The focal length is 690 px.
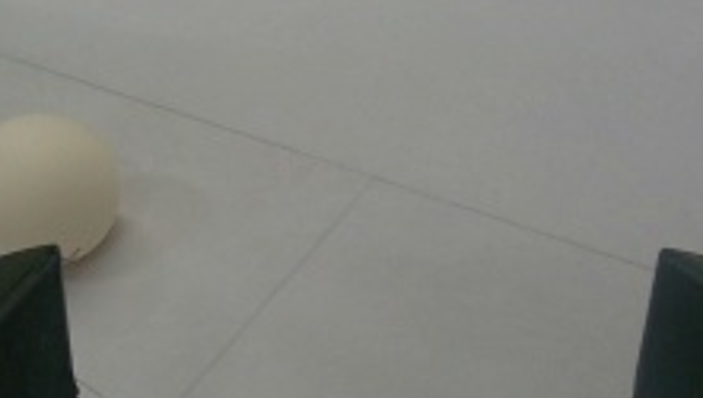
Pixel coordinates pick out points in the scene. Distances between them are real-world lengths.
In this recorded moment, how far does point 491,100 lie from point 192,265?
105mm

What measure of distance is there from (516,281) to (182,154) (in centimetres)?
11.0

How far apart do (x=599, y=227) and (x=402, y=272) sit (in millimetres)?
50

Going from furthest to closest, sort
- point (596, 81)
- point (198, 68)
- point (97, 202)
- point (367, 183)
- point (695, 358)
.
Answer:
point (198, 68) → point (596, 81) → point (367, 183) → point (97, 202) → point (695, 358)

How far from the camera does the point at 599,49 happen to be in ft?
0.769

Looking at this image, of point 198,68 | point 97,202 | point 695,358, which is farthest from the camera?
point 198,68

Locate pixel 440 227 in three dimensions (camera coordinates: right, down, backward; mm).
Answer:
(23, 8, -183)

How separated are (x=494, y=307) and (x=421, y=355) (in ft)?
0.070

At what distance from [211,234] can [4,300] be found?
0.114 meters

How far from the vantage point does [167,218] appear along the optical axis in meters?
0.195

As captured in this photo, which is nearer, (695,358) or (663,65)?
(695,358)

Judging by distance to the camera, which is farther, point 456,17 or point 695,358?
point 456,17

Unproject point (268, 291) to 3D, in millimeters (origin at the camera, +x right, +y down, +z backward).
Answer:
(-21, 23, -171)

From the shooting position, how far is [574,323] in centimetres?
15.7

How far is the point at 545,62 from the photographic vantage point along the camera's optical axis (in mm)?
232

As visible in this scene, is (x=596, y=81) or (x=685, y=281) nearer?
(x=685, y=281)

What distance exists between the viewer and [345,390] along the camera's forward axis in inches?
5.87

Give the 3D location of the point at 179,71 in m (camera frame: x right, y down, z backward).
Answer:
(-0.063, -0.047, -0.253)

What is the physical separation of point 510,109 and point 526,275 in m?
0.065

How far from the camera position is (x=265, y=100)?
0.233 meters

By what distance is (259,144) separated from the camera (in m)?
0.216

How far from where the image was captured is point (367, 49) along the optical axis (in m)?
0.249

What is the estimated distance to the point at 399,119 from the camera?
0.218 m
